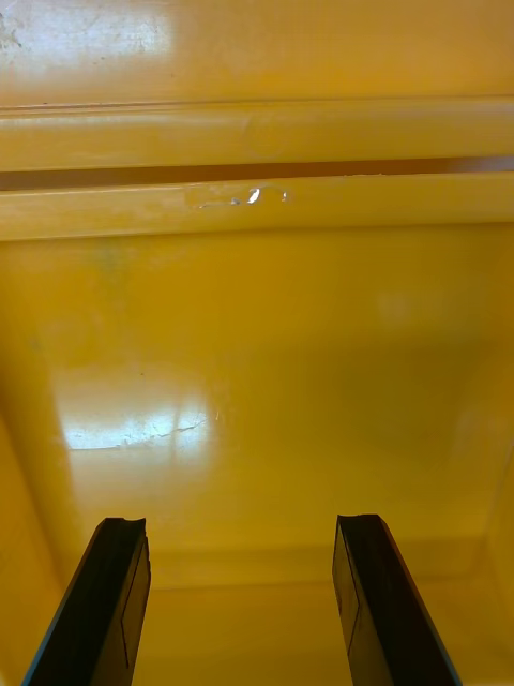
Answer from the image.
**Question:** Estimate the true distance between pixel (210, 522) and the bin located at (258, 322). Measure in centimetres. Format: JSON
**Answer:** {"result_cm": 14.7}

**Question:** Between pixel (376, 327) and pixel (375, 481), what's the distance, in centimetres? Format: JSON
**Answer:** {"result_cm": 10.8}

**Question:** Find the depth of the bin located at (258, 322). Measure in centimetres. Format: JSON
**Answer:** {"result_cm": 21.5}

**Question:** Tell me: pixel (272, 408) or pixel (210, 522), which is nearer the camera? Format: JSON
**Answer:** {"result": "pixel (272, 408)"}

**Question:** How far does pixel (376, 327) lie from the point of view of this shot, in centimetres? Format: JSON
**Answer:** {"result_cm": 21.7}

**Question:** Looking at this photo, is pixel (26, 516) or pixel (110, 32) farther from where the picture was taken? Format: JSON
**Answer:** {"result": "pixel (26, 516)"}

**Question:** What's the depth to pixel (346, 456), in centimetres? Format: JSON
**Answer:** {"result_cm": 25.4}

